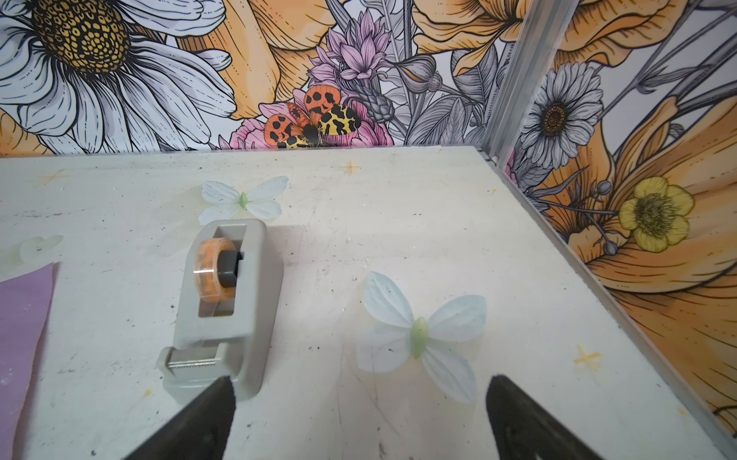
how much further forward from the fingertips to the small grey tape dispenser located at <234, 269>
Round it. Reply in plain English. Measured along the approach axis, the fingertips are short of the small grey tape dispenser located at <234, 269> by 9 centimetres.
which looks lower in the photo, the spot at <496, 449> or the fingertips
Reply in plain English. In the photo, the spot at <496, 449> appears lower than the fingertips.
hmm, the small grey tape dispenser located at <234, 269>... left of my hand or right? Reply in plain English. The side of the gripper that the small grey tape dispenser located at <234, 269> is on is the left.
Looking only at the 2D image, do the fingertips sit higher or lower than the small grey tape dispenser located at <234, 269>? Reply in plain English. In the 2D image, the fingertips appear lower than the small grey tape dispenser located at <234, 269>.
